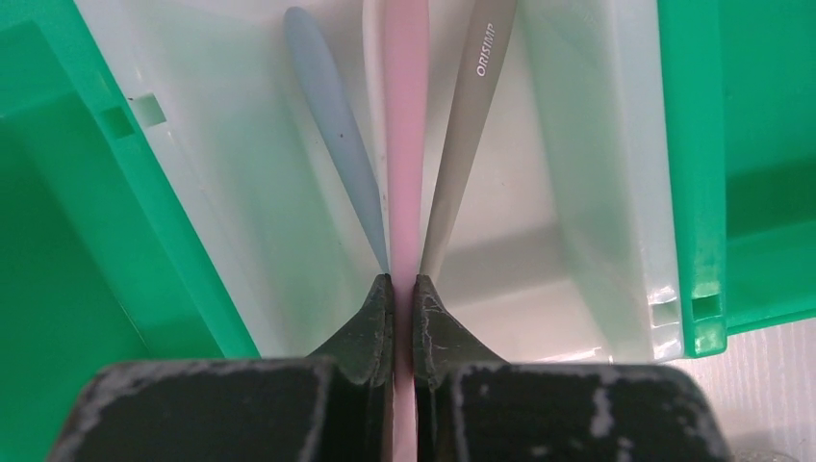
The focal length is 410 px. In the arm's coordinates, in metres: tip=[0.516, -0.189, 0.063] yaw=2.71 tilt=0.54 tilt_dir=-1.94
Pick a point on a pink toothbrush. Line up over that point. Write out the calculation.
Pink toothbrush: at (400, 143)
Spot straight below the gripper: (410, 240)
Error right in the picture ≈ -0.002 m
Error up in the picture ≈ 0.047 m
Picture right, in the arm's axes = (cos(yaw), sin(yaw)) = (cos(2.71), sin(2.71)) = (-0.908, 0.418)
Picture up, in the arm's axes = (-sin(yaw), cos(yaw)) = (-0.418, -0.908)
Move = error right × picture right + error up × picture up = -0.002 × (-0.908, 0.418) + 0.047 × (-0.418, -0.908) = (-0.018, -0.044) m
Goal = tip + move = (0.516, -0.189) + (-0.018, -0.044) = (0.498, -0.233) m
Distance to move = √((-0.018)² + (-0.044)²) = 0.048 m
Already lined up (within 0.02 m)? 0.048 ≥ 0.02, so no
